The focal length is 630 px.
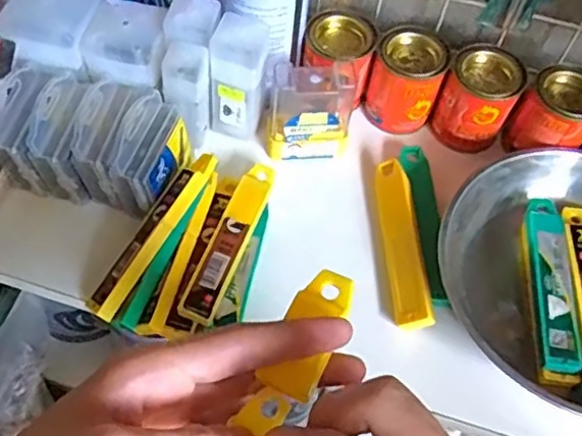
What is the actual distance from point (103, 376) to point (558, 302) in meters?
0.317

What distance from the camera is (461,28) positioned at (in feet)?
1.789

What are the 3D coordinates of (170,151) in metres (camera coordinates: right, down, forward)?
(-0.087, -0.048, 0.453)

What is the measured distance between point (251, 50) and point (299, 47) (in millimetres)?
64

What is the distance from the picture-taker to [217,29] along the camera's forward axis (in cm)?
44.1

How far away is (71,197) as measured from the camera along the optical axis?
45.7 centimetres

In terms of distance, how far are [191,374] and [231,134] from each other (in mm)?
294

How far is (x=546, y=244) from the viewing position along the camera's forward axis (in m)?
0.452

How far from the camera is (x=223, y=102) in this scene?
48.0 centimetres

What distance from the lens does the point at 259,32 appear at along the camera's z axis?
43.7 cm

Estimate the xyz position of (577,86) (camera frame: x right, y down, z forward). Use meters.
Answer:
(0.217, -0.100, 0.485)

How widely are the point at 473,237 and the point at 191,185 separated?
211 millimetres

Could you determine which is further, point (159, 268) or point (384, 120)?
point (384, 120)

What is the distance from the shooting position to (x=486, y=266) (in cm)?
47.0

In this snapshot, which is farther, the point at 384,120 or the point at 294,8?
the point at 384,120

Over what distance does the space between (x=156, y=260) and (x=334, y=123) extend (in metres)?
0.169

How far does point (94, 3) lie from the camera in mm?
455

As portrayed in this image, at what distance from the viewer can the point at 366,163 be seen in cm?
50.6

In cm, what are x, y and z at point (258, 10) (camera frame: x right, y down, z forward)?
(-2.3, -14.7, 44.6)

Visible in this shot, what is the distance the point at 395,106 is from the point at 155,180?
0.656 ft

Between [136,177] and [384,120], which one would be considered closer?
[136,177]
